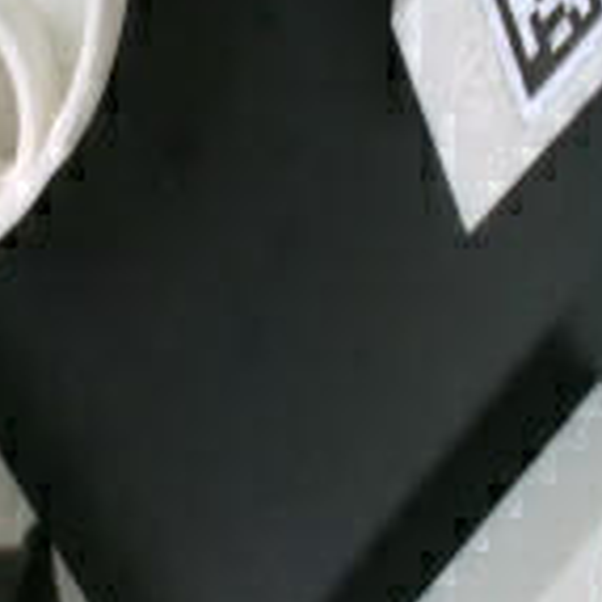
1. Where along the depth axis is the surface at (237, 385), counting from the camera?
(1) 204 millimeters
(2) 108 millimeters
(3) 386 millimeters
(1)
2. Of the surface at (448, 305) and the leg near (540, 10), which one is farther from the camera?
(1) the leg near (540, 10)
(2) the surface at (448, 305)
(2)
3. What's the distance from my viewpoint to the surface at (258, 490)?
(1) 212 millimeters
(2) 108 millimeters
(1)
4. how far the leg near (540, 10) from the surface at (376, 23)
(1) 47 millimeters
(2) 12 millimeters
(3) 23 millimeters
(1)
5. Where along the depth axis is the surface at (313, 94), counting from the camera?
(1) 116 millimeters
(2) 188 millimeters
(2)
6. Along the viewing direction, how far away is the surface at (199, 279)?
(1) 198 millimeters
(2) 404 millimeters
(1)
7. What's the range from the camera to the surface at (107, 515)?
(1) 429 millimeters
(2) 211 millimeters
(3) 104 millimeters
(2)
